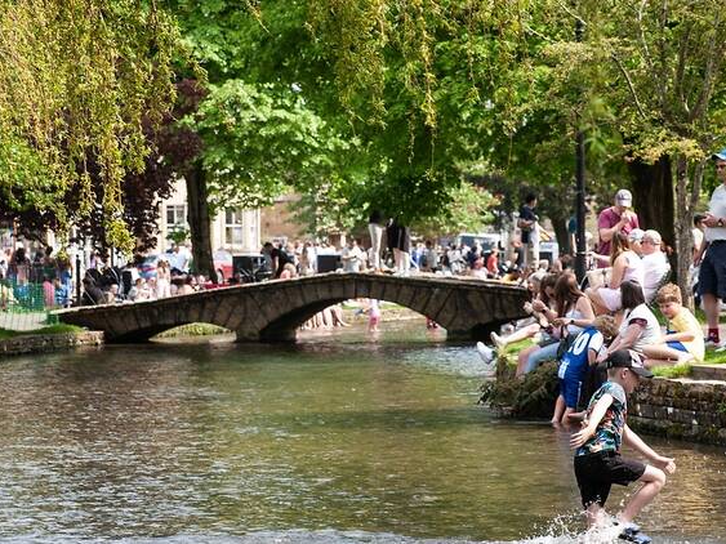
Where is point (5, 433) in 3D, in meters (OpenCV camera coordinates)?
(-4.01, 1.82, 21.13)

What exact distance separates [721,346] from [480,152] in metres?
18.2

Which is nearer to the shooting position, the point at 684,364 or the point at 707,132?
the point at 684,364

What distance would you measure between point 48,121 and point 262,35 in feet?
83.1

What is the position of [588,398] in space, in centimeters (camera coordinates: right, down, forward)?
(225, 127, 1868)

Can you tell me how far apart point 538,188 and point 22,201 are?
119 feet

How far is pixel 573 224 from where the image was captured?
4642 cm

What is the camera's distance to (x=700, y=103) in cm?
2379

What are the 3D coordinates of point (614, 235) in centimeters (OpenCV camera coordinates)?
(276, -40, 2058)

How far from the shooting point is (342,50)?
37.6 feet

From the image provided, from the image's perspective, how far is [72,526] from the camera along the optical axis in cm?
1360

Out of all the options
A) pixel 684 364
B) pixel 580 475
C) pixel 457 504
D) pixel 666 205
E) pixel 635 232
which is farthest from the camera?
pixel 666 205

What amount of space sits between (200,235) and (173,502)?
39.8 meters

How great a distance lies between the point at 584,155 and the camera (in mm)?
31444

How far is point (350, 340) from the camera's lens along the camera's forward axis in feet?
147

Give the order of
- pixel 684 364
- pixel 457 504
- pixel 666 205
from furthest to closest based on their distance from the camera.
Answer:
1. pixel 666 205
2. pixel 684 364
3. pixel 457 504

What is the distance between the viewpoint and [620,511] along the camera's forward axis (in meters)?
12.8

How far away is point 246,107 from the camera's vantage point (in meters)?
49.4

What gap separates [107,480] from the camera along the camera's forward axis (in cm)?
1657

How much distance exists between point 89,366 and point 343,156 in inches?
652

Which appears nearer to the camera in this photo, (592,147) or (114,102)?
(114,102)

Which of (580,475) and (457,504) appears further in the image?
(457,504)

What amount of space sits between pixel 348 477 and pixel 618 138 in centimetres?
1314
